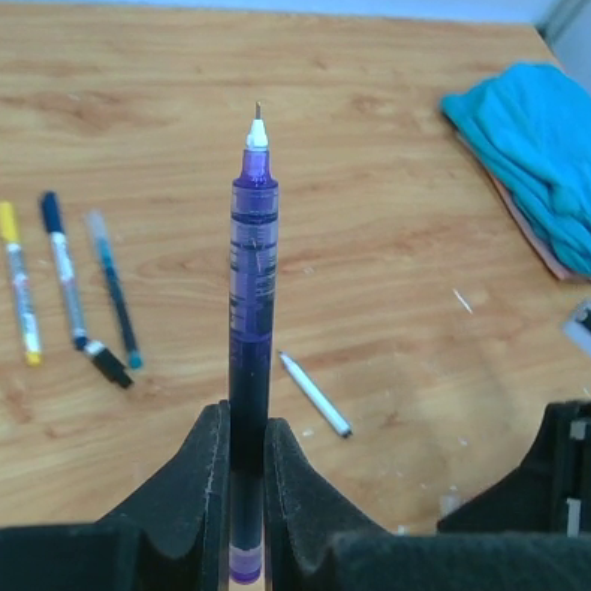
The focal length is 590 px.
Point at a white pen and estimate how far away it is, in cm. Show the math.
Location: (304, 382)
Opposite edges: (279, 351), (349, 435)
Apparent size = √((349 - 279)² + (435 - 351)²) = 109 px
Actual size ≈ 8.5 cm
Depth = focal length · actual size / apparent size = 590 · 8.5 / 109 = 46.0 cm
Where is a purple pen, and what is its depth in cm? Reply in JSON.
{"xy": [253, 237], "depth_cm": 11.5}
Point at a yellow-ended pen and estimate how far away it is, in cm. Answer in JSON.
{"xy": [8, 226], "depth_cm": 44.6}
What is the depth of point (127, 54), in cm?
58.3
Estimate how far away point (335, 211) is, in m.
0.56
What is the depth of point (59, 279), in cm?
44.8
